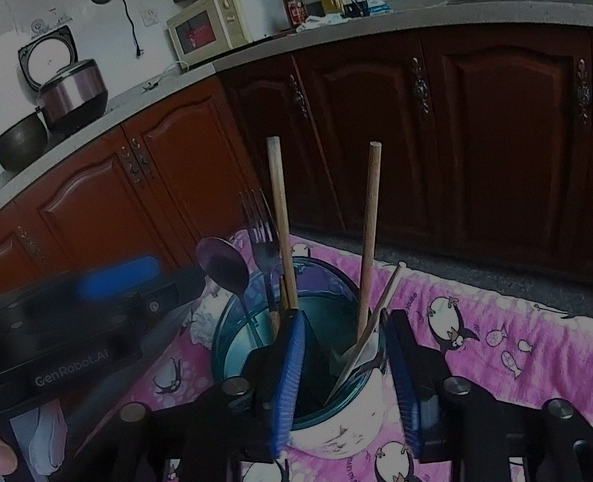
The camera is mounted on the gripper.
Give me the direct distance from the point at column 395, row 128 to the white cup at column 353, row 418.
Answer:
82.9 centimeters
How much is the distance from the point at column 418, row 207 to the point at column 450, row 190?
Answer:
13.4 centimeters
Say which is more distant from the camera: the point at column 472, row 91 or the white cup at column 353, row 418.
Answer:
the point at column 472, row 91
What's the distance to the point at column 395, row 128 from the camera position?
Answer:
87.6 centimeters
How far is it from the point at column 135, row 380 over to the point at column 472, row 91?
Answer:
141.5 centimeters
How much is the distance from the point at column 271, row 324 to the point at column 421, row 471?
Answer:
17.5 centimeters
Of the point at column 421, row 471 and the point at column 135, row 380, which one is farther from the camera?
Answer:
the point at column 135, row 380
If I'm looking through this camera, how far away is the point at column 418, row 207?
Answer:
100.2 centimeters
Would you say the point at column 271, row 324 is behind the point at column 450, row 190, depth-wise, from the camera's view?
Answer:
no
